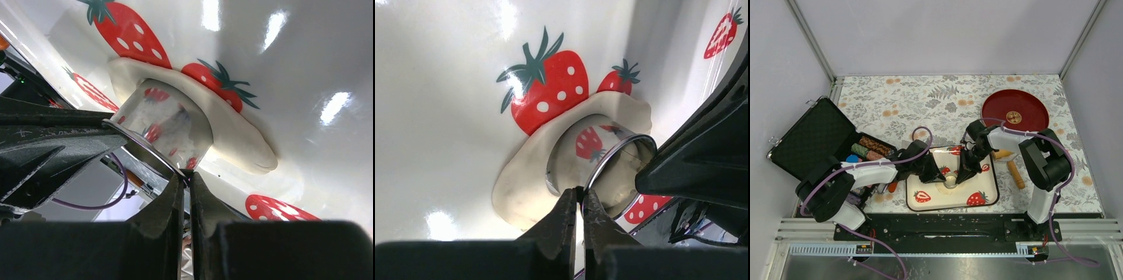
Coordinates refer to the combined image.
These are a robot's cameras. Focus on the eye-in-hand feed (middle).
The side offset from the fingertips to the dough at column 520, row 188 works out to 0.031 m to the left.
